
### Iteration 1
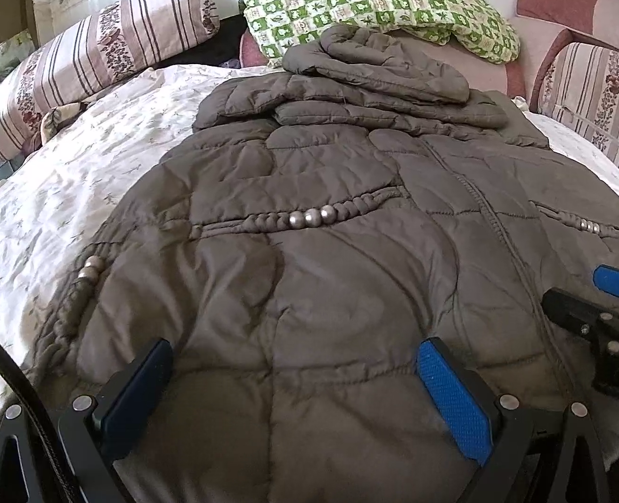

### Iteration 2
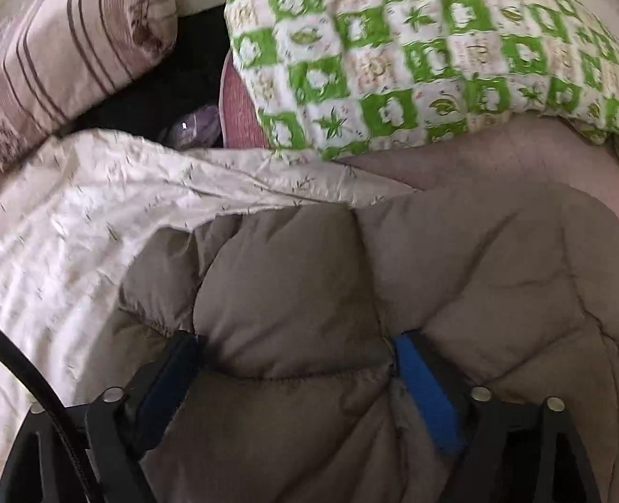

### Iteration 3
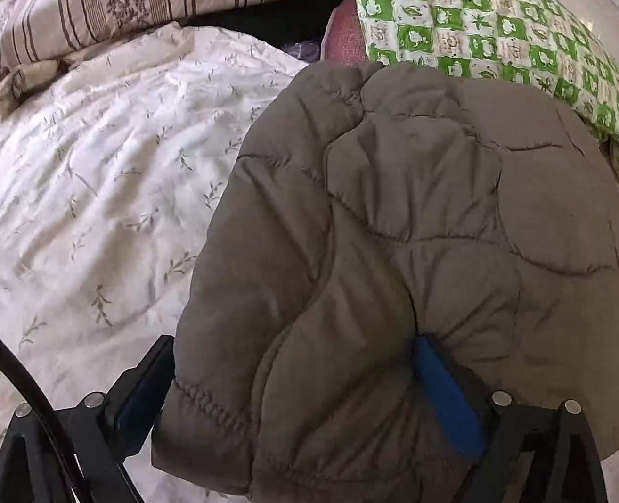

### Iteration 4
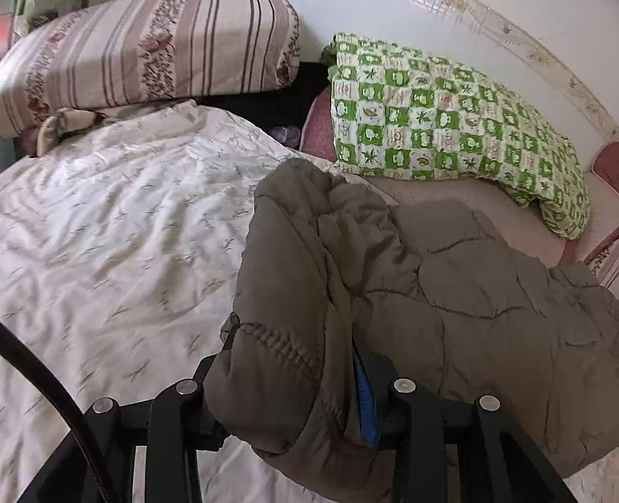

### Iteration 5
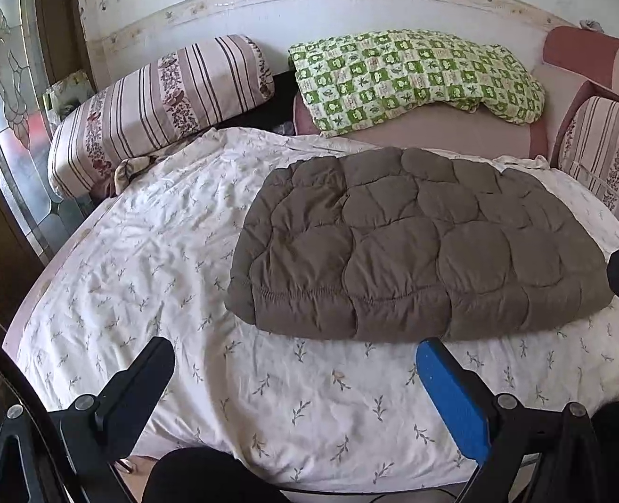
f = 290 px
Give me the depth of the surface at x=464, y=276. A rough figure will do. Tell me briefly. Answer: 26cm.
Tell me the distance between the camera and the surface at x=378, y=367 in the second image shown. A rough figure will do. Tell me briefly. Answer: I'd estimate 11cm.
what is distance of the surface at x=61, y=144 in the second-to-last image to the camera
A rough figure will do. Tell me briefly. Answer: It's 37cm away.
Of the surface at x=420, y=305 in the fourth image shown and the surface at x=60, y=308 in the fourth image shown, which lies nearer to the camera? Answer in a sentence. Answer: The closer one is the surface at x=420, y=305 in the fourth image shown.
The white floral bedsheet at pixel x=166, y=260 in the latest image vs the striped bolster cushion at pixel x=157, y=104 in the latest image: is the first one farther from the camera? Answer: No
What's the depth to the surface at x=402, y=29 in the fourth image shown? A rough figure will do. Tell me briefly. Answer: Its depth is about 57cm.
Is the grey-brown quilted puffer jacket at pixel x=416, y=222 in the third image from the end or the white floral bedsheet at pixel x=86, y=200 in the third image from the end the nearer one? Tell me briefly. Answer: Looks like the grey-brown quilted puffer jacket.
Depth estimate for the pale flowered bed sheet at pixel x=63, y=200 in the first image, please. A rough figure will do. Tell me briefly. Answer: Close to 23cm.
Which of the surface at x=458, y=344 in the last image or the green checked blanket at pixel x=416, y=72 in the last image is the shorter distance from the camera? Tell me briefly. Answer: The surface at x=458, y=344 in the last image is nearer.
